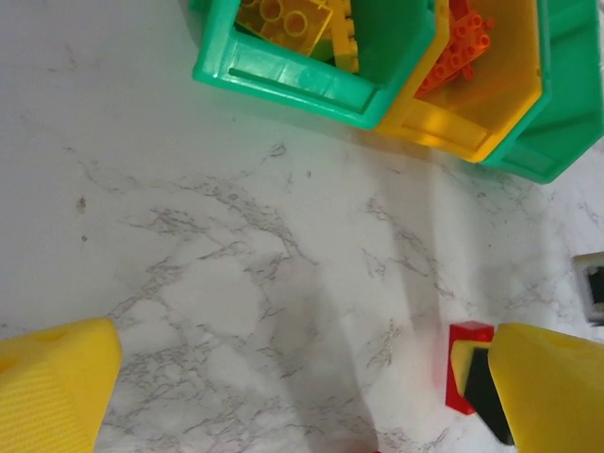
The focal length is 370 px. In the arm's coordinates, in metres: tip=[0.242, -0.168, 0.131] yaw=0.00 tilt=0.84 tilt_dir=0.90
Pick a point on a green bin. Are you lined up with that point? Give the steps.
Green bin: at (565, 113)
Spot straight below the gripper: (174, 300)
Offset right in the image ≈ 0.350 m
Offset up in the image ≈ 0.168 m
Image right, in the arm's axes = (cos(yaw), sin(yaw)) = (cos(0.00), sin(0.00)) = (1.000, 0.000)
Image up, in the arm's axes = (-sin(yaw), cos(yaw)) = (0.000, 1.000)
Move = offset right × image right + offset up × image up = 0.350 × (1.000, 0.000) + 0.168 × (0.000, 1.000) = (0.350, 0.168) m
New position = tip + move = (0.242, -0.168) + (0.350, 0.168) = (0.592, 0.000) m
Distance to move = √(0.350² + 0.168²) = 0.388 m
Lined up (within 0.02 m)? 0.388 ≥ 0.02, so no
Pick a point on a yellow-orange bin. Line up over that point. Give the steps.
Yellow-orange bin: at (481, 90)
Spot straight below the gripper: (174, 300)
Offset right in the image ≈ 0.229 m
Offset up in the image ≈ 0.164 m
Image right, in the arm's axes = (cos(yaw), sin(yaw)) = (cos(0.00), sin(0.00)) = (1.000, 0.000)
Image up, in the arm's axes = (-sin(yaw), cos(yaw)) = (0.000, 1.000)
Move = offset right × image right + offset up × image up = 0.229 × (1.000, 0.000) + 0.164 × (0.000, 1.000) = (0.229, 0.164) m
New position = tip + move = (0.242, -0.168) + (0.229, 0.164) = (0.471, -0.004) m
Distance to move = √(0.229² + 0.164²) = 0.282 m
Lined up before moving (within 0.02 m)? 0.282 ≥ 0.02, so no
